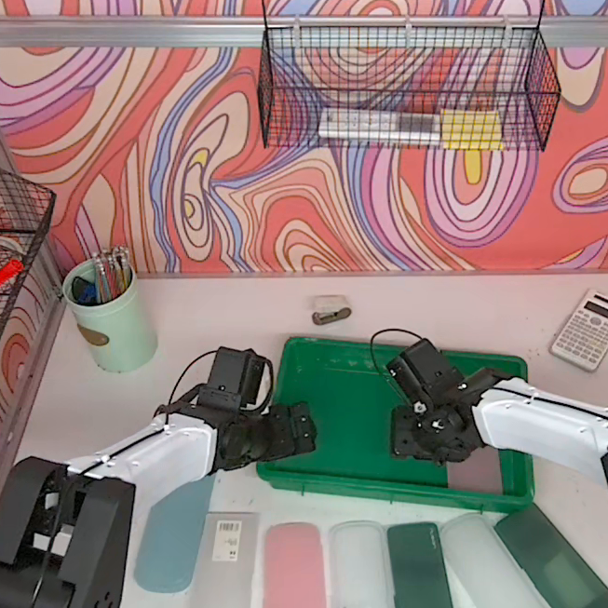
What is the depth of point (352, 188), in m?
1.141
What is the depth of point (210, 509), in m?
0.947
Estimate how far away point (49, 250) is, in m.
1.205
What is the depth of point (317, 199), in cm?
115.4
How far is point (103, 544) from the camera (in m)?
0.480
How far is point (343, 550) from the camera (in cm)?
90.5
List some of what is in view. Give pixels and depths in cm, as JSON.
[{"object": "clear box in basket", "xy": [417, 127], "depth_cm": 83.4}, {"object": "white scientific calculator", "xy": [593, 324], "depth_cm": 114.1}, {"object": "pink pencil case", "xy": [297, 554], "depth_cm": 90.6}, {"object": "green pen cup", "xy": [105, 301], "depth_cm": 100.4}]
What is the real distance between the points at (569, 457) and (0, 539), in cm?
46.6
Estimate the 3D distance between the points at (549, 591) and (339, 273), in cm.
65.8
